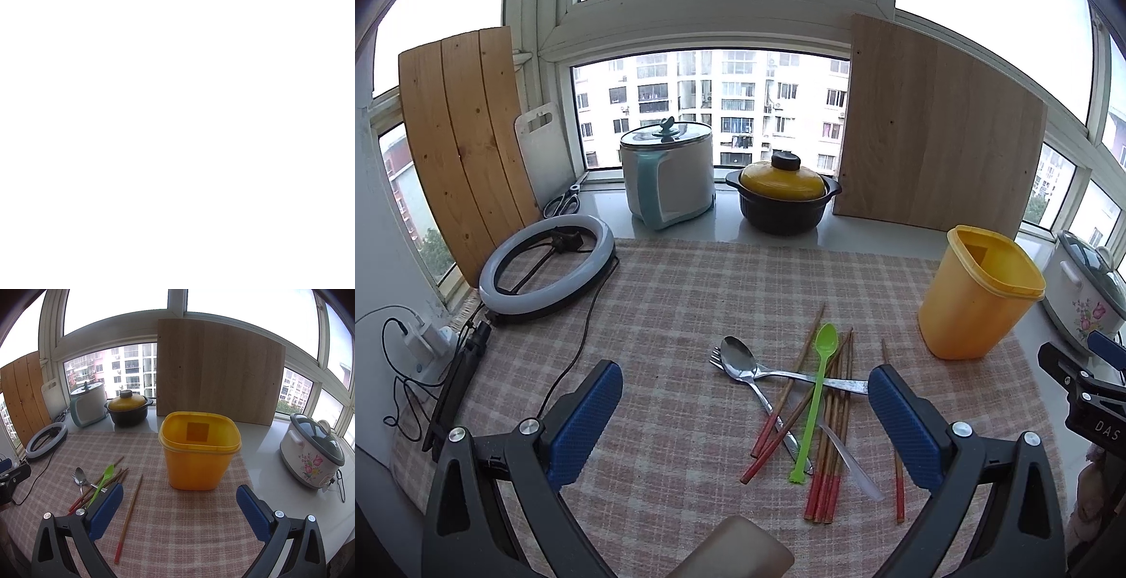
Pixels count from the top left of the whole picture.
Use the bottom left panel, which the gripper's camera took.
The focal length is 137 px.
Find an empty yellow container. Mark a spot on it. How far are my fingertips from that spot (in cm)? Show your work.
Where the fingertips would meet: at (179, 481), depth ≈ 12.9 cm
Empty yellow container: at (200, 453), depth ≈ 20.6 cm
Ahead = object depth − fingertip depth = 20.6 − 12.9 = 7.7 cm
Right of the fingertips ≈ 3.2 cm
Down from the fingertips ≈ -2.1 cm
Total distance = √(ahead² + right² + down²) = √(7.7² + 3.2² + (-2.1)²) = 8.6 cm
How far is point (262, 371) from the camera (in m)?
0.434
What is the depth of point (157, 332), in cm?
38.2
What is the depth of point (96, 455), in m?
0.369
